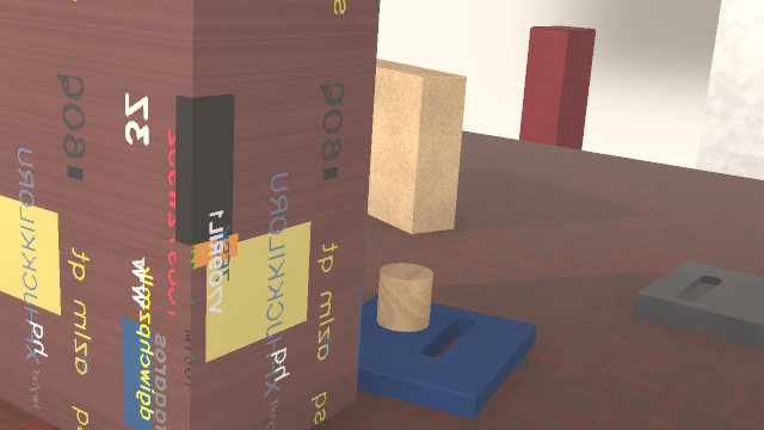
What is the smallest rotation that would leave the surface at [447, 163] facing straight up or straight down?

90 degrees.

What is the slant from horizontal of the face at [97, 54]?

90 degrees.

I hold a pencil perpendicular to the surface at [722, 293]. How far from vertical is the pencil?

1 degree.

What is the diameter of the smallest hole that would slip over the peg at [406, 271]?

3.1 centimeters.

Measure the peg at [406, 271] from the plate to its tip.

3.1 centimeters.

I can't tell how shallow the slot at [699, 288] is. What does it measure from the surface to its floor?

0.5 centimeters.

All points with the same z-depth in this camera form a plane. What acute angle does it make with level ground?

75 degrees.

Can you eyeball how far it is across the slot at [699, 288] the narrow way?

1.5 centimeters.

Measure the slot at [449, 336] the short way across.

1.2 centimeters.

